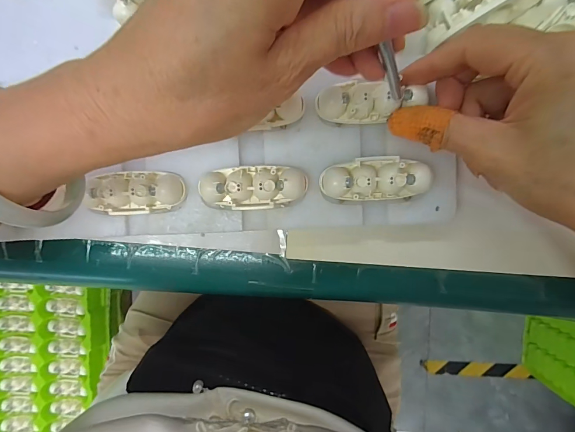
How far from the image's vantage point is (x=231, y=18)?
9.6 cm

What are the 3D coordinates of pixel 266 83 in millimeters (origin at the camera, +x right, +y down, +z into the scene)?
(-7, -45, 116)

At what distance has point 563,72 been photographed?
12.6 centimetres

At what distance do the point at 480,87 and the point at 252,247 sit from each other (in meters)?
0.164

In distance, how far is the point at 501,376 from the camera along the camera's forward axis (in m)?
1.092

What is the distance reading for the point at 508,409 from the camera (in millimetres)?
1099

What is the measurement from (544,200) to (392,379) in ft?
1.087

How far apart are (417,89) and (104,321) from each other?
1.692 feet

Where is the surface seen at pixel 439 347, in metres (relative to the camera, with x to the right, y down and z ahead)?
(0.480, 0.411, 1.079)

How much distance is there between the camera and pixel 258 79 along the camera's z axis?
113 millimetres

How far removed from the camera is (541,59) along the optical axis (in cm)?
13.1

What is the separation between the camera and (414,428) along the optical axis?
112.9 cm

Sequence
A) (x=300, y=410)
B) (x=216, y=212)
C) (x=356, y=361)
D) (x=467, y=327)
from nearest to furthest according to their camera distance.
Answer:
1. (x=216, y=212)
2. (x=300, y=410)
3. (x=356, y=361)
4. (x=467, y=327)

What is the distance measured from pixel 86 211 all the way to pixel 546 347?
123.4 cm

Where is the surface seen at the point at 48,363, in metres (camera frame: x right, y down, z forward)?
(-0.350, 0.215, 0.506)

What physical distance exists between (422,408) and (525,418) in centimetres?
31.3

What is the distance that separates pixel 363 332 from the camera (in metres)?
0.385

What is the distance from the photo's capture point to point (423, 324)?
1075 mm

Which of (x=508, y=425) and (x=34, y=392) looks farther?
(x=508, y=425)

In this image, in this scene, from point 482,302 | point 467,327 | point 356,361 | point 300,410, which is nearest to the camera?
point 482,302

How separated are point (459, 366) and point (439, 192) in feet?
3.656

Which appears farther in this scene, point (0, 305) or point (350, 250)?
point (0, 305)
